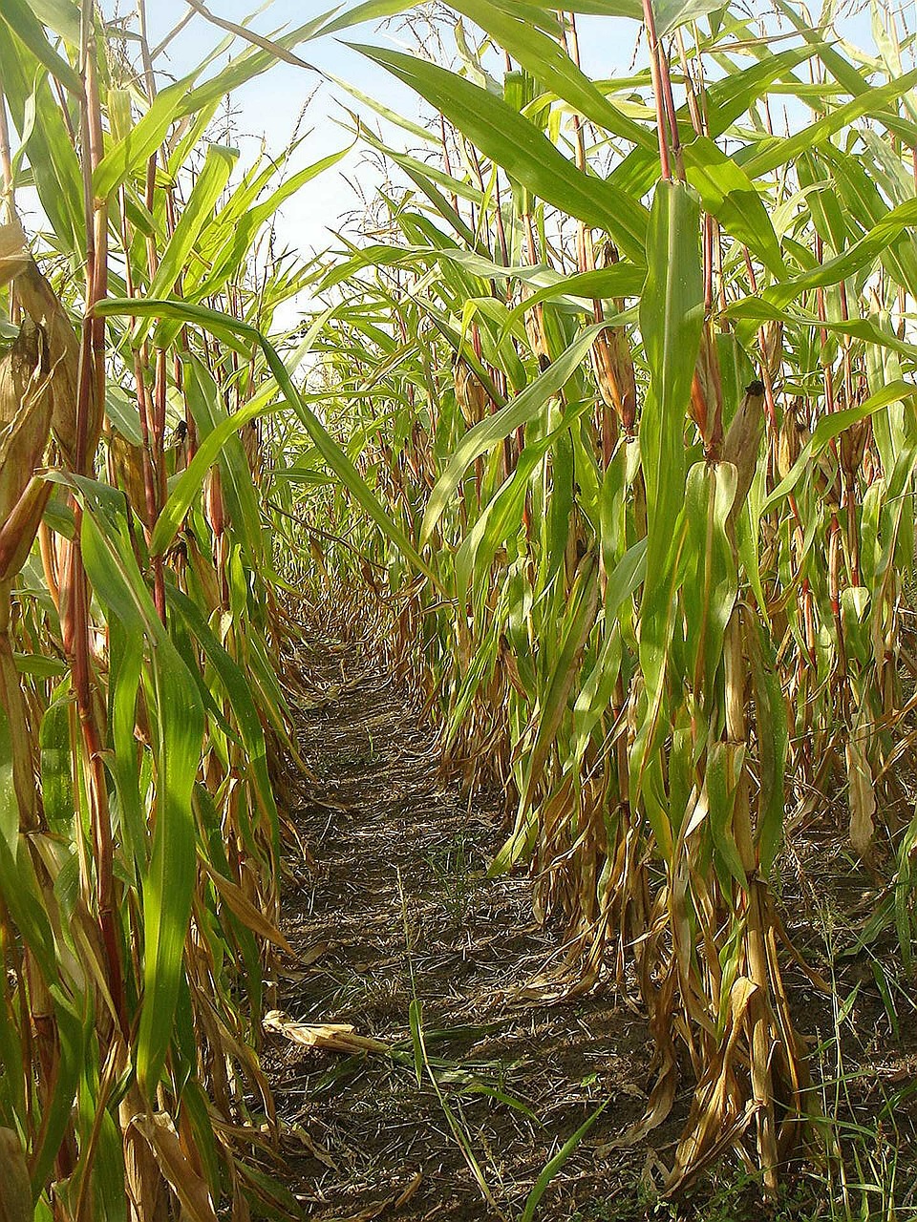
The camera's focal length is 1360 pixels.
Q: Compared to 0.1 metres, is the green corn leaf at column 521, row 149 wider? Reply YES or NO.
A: NO.
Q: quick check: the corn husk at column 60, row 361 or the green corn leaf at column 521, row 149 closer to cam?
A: The corn husk.
